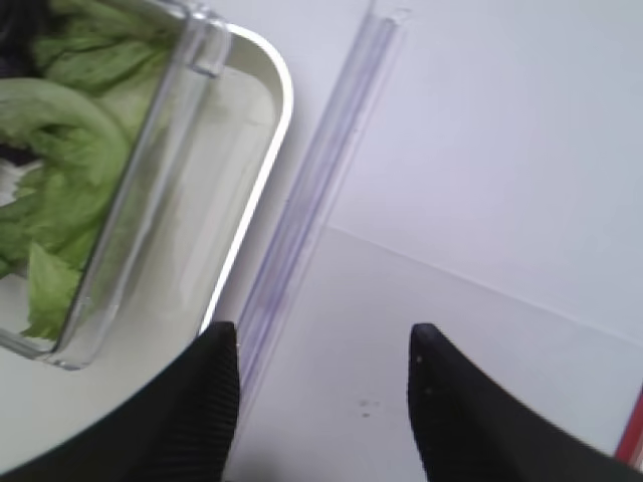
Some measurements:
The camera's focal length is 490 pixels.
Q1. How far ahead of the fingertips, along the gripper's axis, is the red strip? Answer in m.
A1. About 0.058 meters along the axis.

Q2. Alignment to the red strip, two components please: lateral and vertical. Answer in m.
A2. Shift 0.127 meters right and 0.090 meters down.

